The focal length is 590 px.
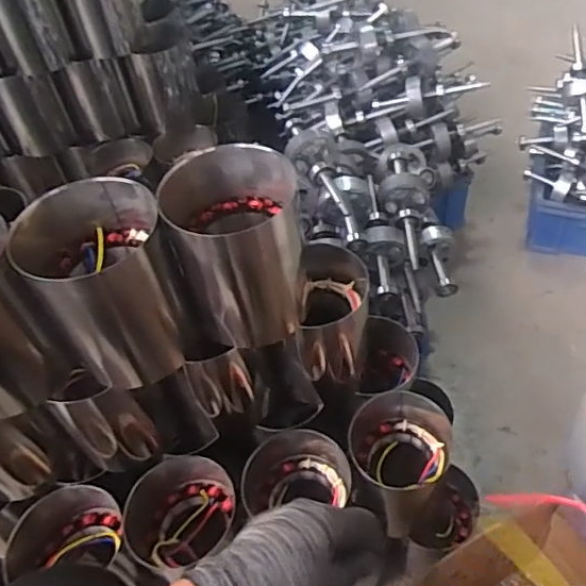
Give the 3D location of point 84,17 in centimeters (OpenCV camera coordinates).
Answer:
(-33.6, -45.7, 99.0)

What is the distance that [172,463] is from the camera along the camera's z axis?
730 mm

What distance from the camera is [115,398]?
2.469ft

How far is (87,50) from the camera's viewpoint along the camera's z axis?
3.393 feet

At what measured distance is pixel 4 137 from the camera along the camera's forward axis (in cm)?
109.8

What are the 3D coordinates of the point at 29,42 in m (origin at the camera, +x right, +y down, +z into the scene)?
(-0.422, -0.413, 0.991)

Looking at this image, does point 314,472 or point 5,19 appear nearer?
point 314,472

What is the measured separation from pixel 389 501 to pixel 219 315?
1.060ft

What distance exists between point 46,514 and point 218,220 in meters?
0.40

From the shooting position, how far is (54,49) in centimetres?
101.6

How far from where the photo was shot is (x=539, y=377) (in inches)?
41.48

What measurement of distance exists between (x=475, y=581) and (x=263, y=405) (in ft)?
1.29

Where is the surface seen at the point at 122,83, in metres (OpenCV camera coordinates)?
(-0.301, -0.384, 1.091)

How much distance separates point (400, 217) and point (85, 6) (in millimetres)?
624

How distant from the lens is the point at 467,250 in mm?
1243

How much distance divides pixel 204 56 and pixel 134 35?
374 millimetres

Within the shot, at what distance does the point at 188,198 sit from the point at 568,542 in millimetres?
685

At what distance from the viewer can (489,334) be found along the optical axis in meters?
1.13

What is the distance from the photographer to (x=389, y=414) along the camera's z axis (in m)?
0.77
